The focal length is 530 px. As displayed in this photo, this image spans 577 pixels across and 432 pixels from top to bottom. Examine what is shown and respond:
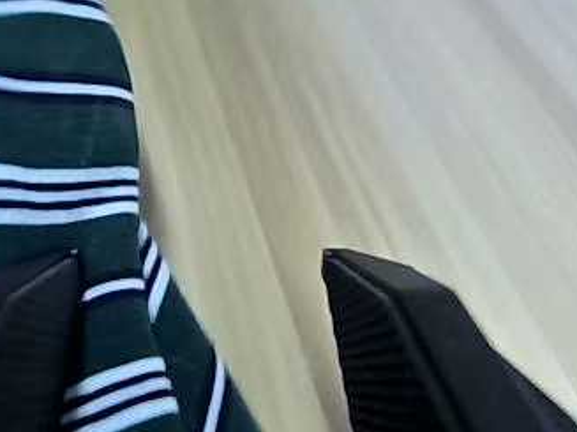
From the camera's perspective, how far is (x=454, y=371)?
2.58 inches

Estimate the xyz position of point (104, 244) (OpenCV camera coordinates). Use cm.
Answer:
(-3.7, 0.6, 10.4)

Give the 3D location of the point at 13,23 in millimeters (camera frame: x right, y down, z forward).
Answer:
(-66, -47, 121)

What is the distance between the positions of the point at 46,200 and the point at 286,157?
0.08 metres

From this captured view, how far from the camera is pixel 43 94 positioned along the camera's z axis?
0.377 feet

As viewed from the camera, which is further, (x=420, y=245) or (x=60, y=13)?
(x=420, y=245)

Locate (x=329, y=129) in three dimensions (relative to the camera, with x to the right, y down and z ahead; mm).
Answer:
(13, -30, 188)

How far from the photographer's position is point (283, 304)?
135mm

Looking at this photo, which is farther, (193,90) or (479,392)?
(193,90)

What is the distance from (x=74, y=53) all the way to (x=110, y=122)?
2.2 centimetres

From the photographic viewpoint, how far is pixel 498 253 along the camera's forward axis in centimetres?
19.3

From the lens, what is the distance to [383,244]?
0.550ft

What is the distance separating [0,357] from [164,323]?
4.4cm

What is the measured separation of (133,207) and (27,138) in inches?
1.06

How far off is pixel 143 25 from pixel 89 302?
10.8 centimetres

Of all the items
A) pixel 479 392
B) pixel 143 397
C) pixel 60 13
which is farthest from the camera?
pixel 60 13

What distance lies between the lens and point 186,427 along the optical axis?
9.2 cm

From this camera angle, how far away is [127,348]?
93 mm

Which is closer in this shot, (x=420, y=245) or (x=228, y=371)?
(x=228, y=371)

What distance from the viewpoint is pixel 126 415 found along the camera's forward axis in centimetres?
8.7

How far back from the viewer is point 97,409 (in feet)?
0.28

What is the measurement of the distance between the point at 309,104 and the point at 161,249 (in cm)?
9.1

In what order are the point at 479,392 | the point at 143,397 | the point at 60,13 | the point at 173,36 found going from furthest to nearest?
the point at 173,36 > the point at 60,13 > the point at 143,397 > the point at 479,392
